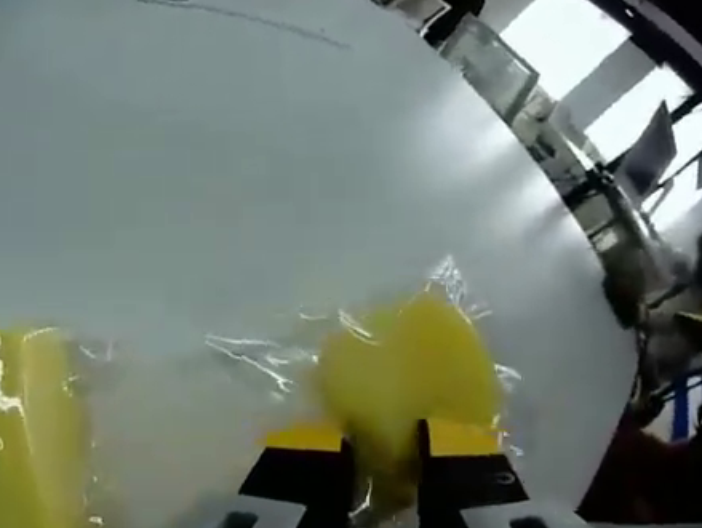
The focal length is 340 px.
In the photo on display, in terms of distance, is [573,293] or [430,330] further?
[573,293]

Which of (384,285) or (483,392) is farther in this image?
(384,285)

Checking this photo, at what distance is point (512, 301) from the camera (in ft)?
0.841

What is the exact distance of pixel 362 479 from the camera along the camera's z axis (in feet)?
0.346

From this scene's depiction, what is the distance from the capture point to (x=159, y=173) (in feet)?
0.484

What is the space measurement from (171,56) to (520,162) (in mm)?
546

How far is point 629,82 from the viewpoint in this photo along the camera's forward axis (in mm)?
2527

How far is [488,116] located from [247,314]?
640 millimetres

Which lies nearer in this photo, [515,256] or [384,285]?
[384,285]

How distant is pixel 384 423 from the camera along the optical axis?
10.7cm

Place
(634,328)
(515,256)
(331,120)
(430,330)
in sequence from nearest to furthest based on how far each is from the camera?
1. (430,330)
2. (331,120)
3. (515,256)
4. (634,328)

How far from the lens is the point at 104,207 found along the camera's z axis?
123 millimetres

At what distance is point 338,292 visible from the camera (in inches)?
6.74

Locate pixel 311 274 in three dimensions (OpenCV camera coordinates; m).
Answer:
(-0.020, 0.005, 0.168)

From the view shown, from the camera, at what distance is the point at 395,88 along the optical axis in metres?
0.376

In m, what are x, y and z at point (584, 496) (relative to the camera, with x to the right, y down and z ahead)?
(0.184, 0.195, 0.177)

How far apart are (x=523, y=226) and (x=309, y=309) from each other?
30.9cm

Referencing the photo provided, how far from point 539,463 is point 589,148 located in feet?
12.990

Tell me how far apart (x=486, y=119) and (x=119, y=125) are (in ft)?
1.979

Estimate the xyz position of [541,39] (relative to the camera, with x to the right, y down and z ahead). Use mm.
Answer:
(2440, -3002, 3217)

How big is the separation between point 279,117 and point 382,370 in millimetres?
186

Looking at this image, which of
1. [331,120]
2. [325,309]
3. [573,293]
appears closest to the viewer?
[325,309]

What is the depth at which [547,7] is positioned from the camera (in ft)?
9.774
